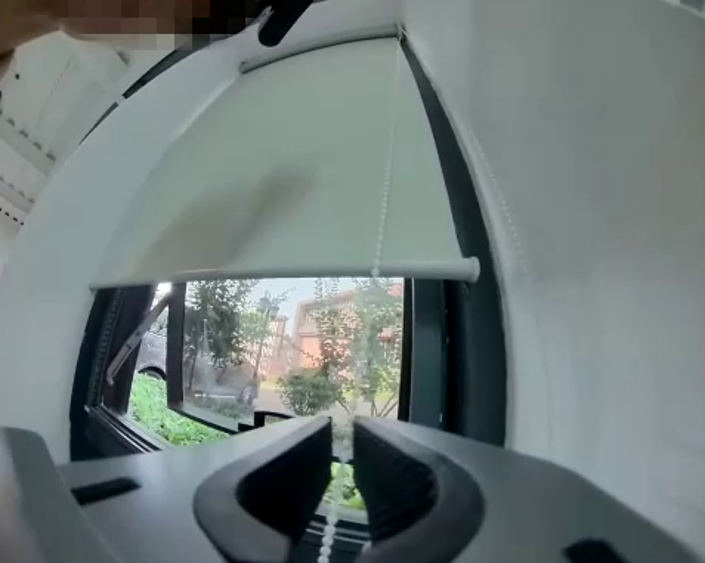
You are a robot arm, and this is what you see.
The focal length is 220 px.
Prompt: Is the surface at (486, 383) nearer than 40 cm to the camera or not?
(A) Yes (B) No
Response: A

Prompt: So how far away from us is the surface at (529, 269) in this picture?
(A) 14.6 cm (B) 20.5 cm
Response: A

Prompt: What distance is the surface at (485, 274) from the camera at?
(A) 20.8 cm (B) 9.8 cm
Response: A

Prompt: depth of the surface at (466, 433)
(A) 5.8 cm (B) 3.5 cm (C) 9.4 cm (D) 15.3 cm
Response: D

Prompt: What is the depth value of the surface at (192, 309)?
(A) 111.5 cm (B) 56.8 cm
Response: B

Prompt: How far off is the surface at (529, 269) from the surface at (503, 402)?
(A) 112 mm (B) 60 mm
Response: A

